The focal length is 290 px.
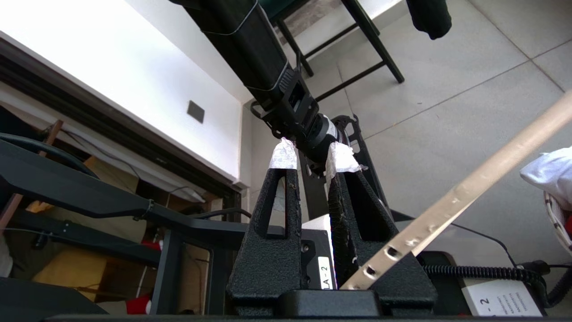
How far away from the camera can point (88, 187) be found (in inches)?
6.83

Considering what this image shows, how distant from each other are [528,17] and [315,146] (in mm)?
1011

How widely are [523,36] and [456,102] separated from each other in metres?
0.301

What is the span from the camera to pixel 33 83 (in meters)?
0.942

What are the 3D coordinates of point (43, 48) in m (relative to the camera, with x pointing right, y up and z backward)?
(-0.770, 0.356, -0.904)

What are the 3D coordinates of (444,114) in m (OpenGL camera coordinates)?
(0.553, 0.163, -1.011)

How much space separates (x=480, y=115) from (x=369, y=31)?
0.467 m

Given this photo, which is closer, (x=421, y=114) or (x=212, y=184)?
(x=421, y=114)

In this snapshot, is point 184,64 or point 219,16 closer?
point 219,16

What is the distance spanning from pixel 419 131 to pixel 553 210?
0.605 metres

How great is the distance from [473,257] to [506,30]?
2.947 ft

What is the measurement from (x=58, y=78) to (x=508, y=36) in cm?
154.0

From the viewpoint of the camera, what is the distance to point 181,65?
4.647 ft

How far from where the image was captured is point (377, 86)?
1262 millimetres

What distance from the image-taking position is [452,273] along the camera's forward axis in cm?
55.9

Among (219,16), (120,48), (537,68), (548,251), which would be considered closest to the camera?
(219,16)

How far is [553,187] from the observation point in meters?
0.464

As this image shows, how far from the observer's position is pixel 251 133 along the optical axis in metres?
1.680

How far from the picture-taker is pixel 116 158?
47.70 inches

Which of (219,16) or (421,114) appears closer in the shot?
(219,16)

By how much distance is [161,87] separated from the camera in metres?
1.245

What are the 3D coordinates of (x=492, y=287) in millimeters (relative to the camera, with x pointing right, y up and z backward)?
(371, -229, -515)

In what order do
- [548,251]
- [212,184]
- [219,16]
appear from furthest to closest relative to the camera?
[212,184] → [548,251] → [219,16]
